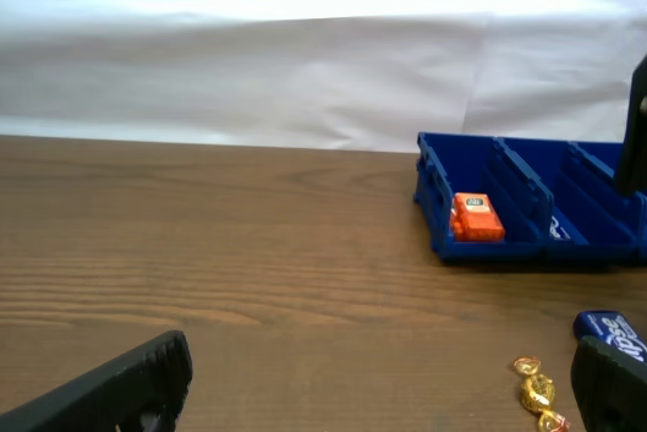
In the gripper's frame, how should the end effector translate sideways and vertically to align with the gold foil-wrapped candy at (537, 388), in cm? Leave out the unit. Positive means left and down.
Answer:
[-10.8, 16.0]
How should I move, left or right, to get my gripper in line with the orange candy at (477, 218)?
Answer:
right
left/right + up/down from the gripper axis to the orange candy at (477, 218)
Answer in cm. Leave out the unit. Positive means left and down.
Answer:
[-8.5, 10.6]
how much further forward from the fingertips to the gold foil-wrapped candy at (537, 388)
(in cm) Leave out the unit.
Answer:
12.9
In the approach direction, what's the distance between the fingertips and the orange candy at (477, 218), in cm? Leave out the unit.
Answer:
28.3
